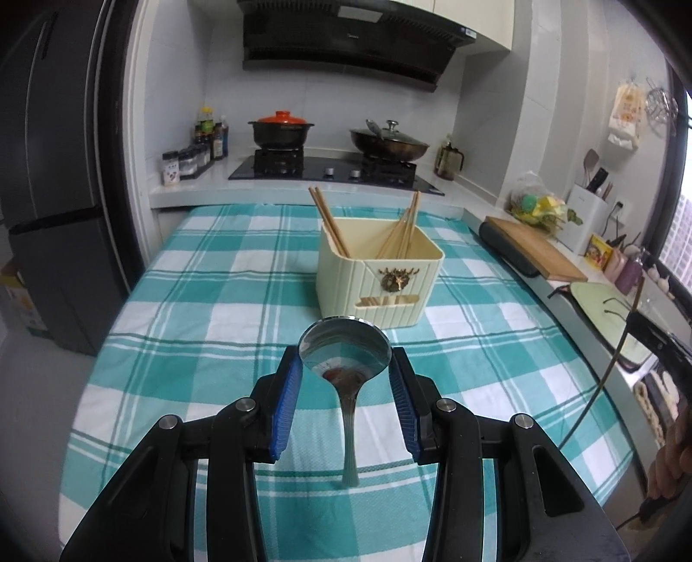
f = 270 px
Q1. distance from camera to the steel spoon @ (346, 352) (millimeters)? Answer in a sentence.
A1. The depth of the steel spoon @ (346, 352) is 111 millimeters.

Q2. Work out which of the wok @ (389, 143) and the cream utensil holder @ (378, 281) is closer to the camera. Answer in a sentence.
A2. Between the wok @ (389, 143) and the cream utensil holder @ (378, 281), the lens is nearest to the cream utensil holder.

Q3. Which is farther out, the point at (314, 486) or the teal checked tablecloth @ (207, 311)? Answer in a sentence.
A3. Of the pair the point at (314, 486) and the teal checked tablecloth @ (207, 311), the one farther out is the teal checked tablecloth @ (207, 311).

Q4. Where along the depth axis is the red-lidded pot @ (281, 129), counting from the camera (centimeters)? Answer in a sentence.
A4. The depth of the red-lidded pot @ (281, 129) is 79.6 centimeters.

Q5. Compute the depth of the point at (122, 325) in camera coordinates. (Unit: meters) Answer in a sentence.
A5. The point at (122, 325) is at a depth of 0.312 meters.

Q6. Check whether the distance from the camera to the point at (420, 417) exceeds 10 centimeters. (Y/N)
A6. N

